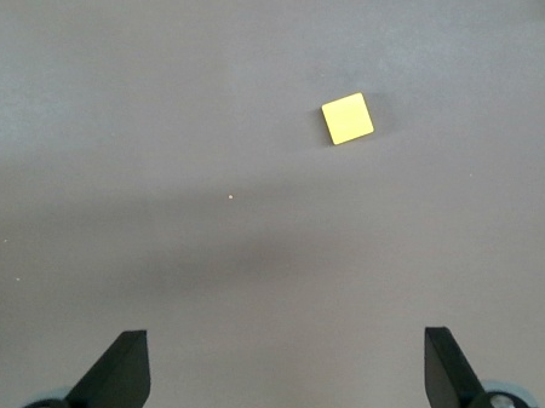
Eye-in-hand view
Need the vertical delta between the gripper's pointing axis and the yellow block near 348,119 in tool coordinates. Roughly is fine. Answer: up by 0.07 m
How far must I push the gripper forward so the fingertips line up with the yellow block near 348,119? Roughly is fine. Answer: 0.40 m
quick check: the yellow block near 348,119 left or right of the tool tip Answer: right
